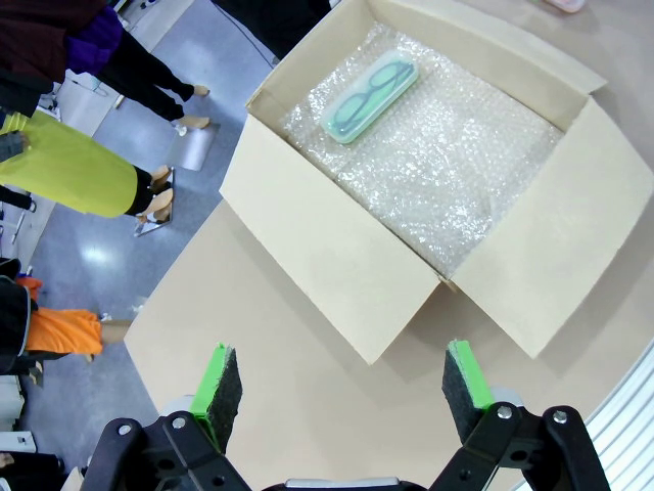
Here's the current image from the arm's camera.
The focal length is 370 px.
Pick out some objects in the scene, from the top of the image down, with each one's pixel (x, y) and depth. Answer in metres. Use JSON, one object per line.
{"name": "eyeglasses", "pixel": [382, 84], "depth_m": 0.478}
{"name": "bubble wrap", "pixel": [444, 165], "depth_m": 0.441}
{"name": "open cardboard box", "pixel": [538, 265], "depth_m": 0.303}

